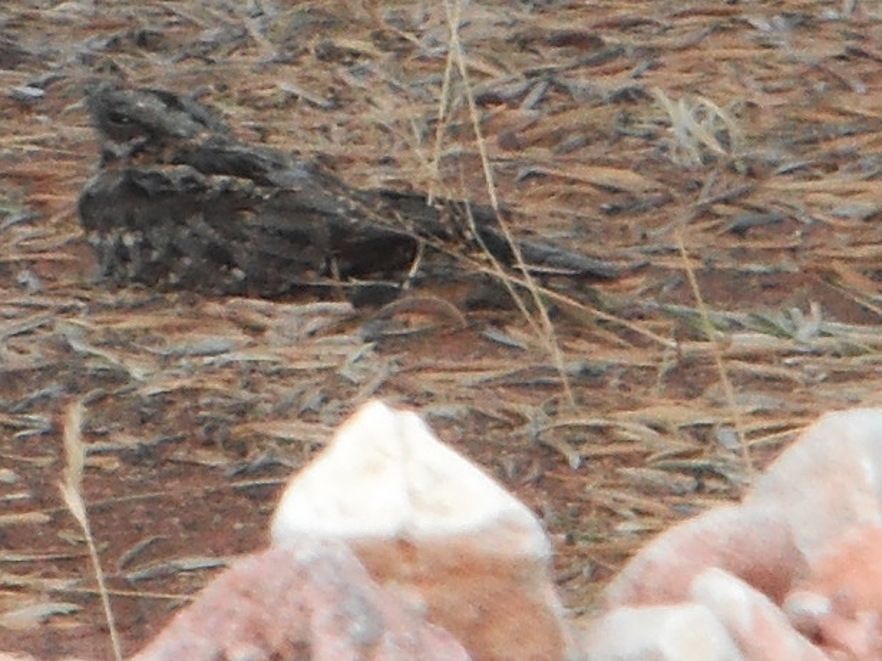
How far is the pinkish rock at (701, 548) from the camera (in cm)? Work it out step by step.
Opposite edges: (616, 576), (805, 567)
Actual size ≈ 7.9 cm
Size in pixels = √((805 − 616)² + (576 − 567)²) = 189 px
Focal length ≈ 18930 px
Distance = focal length × actual size / size in pixels = 18930 × 7.9 / 189 = 791.3 cm
